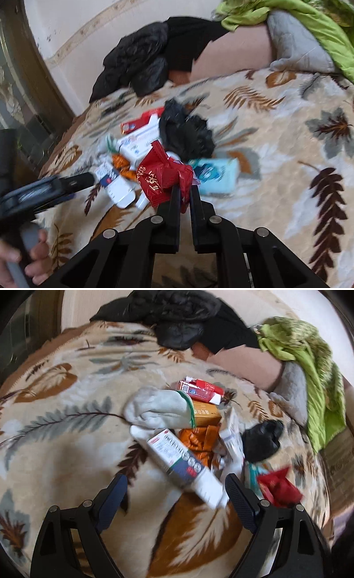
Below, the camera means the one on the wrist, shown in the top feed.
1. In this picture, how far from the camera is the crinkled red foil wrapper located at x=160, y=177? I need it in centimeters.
about 14.1 centimeters
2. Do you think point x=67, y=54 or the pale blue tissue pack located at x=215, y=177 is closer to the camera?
the pale blue tissue pack located at x=215, y=177
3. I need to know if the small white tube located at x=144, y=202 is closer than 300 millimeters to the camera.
yes
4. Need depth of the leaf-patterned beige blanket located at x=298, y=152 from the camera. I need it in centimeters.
about 17.8 centimeters
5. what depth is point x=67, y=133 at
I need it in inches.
about 24.2 inches
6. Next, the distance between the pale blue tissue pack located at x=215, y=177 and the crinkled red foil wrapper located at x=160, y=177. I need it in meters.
about 0.075 meters
